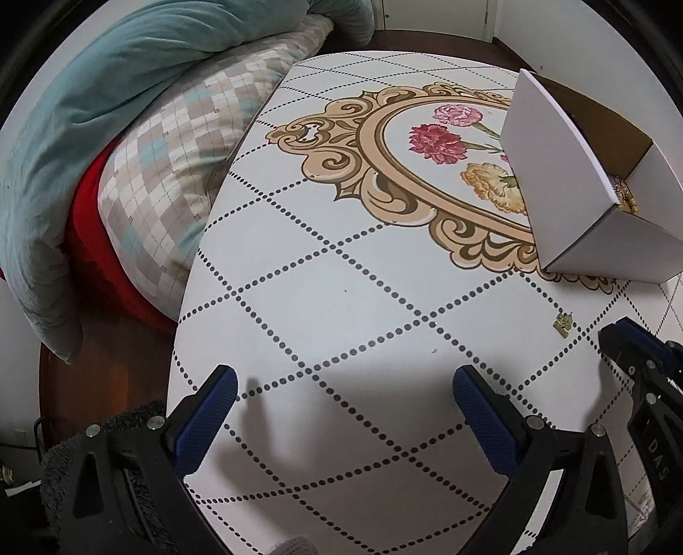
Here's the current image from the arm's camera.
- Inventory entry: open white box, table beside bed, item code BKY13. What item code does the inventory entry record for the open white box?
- The item code recorded for the open white box is BKY13.
- Please compare point [518, 166] and the checked pillow at [179, 162] and say which is nearer to the camera.
- Point [518, 166]
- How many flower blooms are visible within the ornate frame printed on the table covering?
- Three flower blooms
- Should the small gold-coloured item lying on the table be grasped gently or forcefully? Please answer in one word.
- Gently
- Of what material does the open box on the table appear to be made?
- The open box appears to be made of cardboard.
